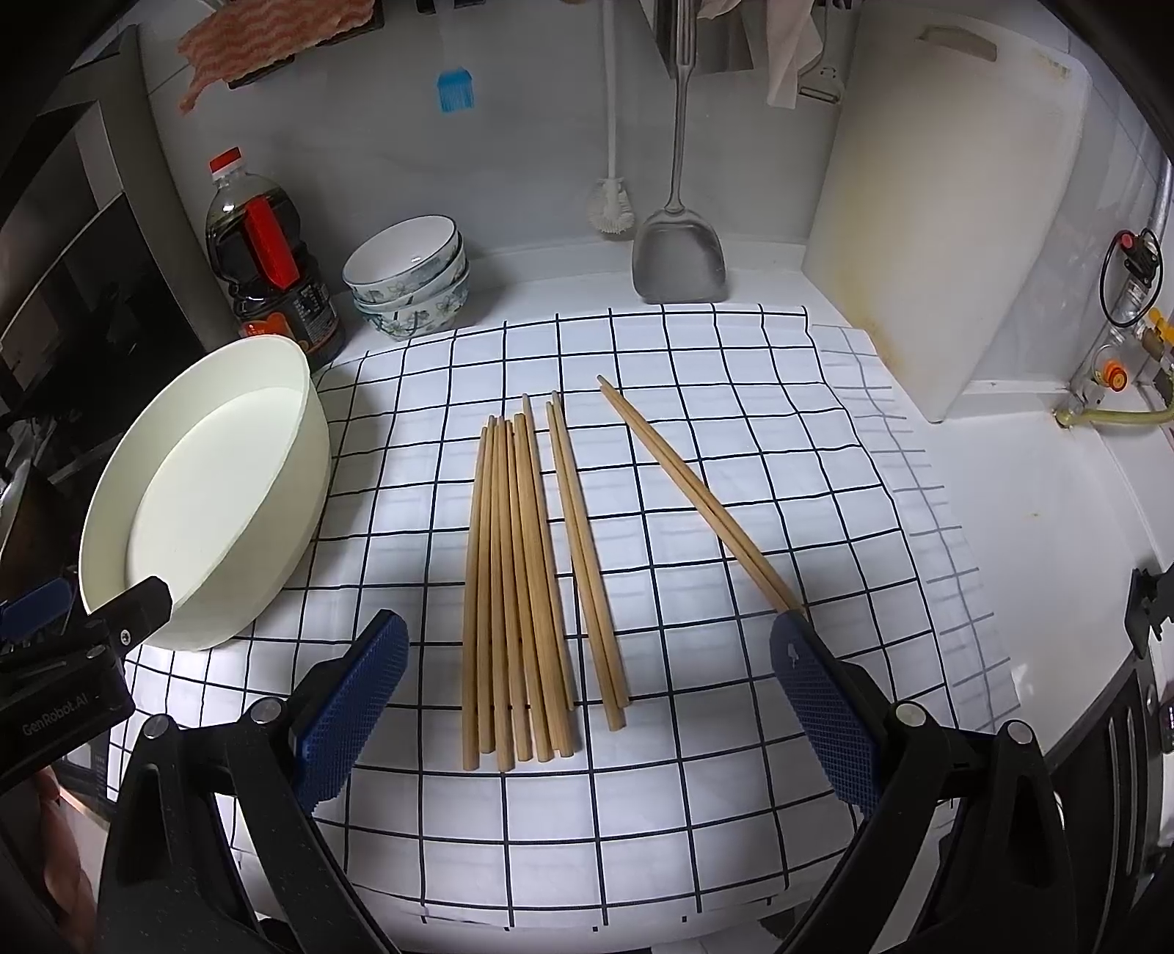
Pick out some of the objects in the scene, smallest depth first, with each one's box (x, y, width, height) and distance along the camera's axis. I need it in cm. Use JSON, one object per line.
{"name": "checkered cloth", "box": [109, 305, 909, 645], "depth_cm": 19.3}
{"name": "wooden chopstick", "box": [490, 420, 25, 352], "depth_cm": 20.8}
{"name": "wooden chopstick", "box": [508, 415, 45, 347], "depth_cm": 21.0}
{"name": "wooden chopstick", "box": [462, 426, 26, 345], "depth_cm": 21.1}
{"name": "wooden chopstick", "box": [476, 417, 21, 337], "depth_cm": 21.5}
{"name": "wooden chopstick", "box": [495, 420, 38, 342], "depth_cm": 23.0}
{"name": "wooden chopstick", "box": [517, 440, 57, 317], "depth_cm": 23.5}
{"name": "wooden chopstick", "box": [547, 399, 81, 332], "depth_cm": 23.8}
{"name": "wooden chopstick", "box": [598, 376, 204, 237], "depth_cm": 25.8}
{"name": "soy sauce bottle", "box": [205, 148, 140, 222], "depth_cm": 27.4}
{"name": "ceramic bowl", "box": [353, 238, 114, 75], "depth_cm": 35.1}
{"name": "ceramic bowl", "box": [343, 216, 119, 89], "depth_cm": 35.6}
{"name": "ceramic bowl", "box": [355, 265, 115, 75], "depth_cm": 36.6}
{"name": "metal spatula", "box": [632, 0, 94, 304], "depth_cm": 37.0}
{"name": "white brush", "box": [588, 0, 47, 235], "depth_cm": 39.3}

